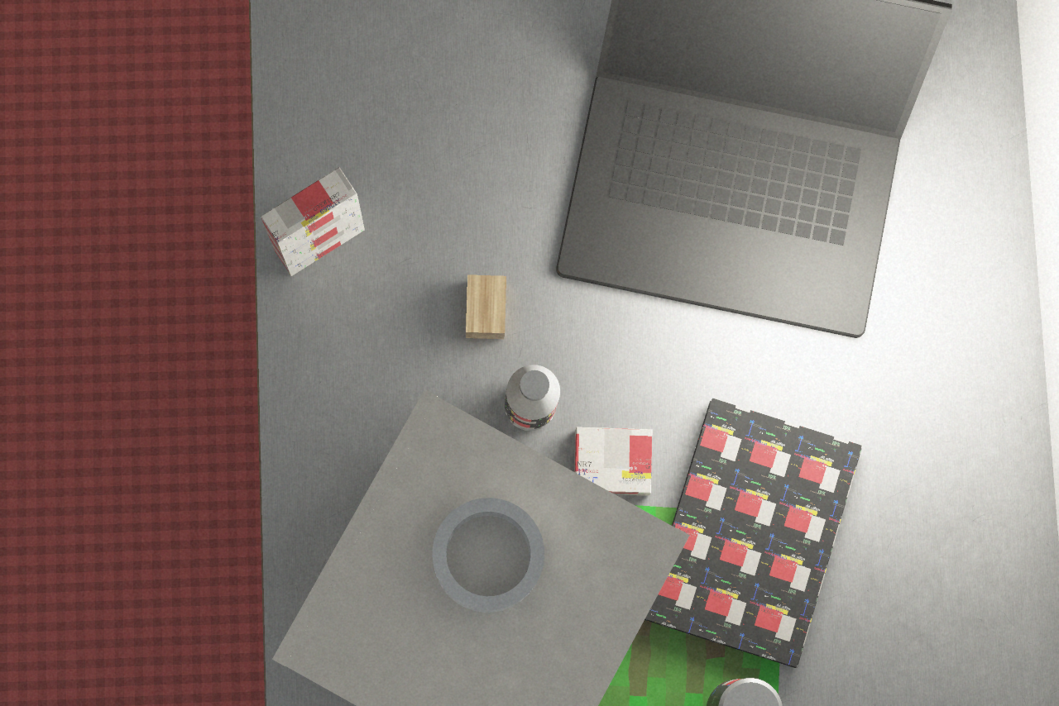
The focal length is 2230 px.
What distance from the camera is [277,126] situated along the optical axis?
246.3 cm

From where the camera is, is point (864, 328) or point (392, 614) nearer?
point (392, 614)

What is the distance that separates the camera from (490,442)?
2059mm

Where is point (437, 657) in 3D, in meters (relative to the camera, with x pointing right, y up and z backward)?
(-0.084, -0.277, -2.027)

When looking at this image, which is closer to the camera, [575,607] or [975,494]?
[575,607]

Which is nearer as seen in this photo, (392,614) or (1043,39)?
(392,614)

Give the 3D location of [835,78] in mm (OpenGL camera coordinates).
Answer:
(330, 297, -2408)

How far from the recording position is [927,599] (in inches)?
94.59

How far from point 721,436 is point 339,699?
0.495 metres

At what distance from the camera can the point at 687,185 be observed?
96.58 inches

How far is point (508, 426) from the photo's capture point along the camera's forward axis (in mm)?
2419

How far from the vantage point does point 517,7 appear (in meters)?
2.493

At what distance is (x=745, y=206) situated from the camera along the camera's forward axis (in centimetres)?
245.2

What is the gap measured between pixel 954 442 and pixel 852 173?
317 millimetres

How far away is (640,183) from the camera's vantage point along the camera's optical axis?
8.045 feet

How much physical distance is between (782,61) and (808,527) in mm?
502

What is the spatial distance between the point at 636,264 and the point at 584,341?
10.2cm
